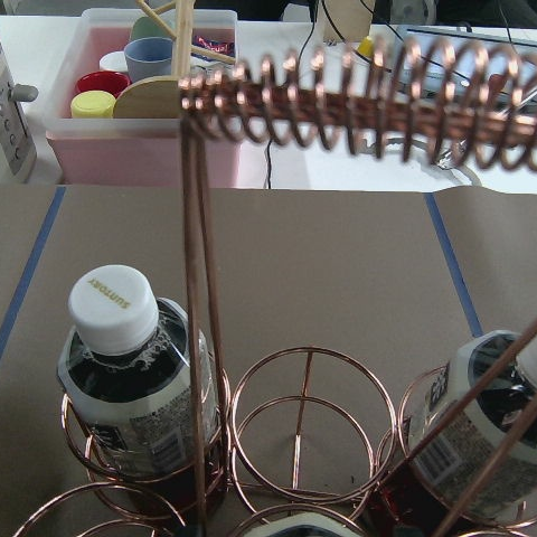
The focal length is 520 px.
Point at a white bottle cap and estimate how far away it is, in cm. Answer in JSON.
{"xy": [112, 302], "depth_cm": 18.7}
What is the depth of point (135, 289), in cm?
19.1
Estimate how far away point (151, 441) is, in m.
0.223
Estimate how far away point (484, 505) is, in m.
0.247
